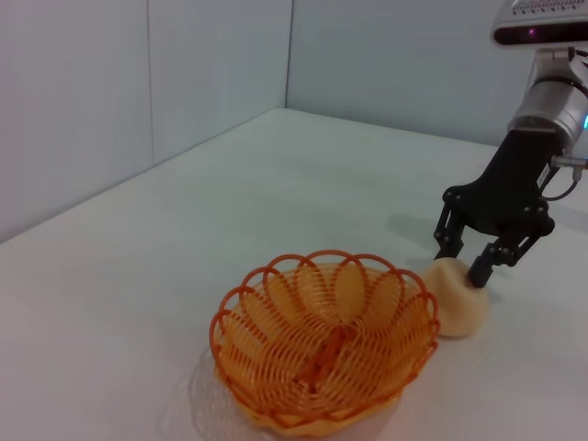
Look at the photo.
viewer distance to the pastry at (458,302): 42.2 centimetres
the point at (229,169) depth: 70.0 centimetres
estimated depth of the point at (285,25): 90.2 centimetres
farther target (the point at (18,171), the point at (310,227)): The point at (310,227)
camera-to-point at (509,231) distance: 43.2 centimetres
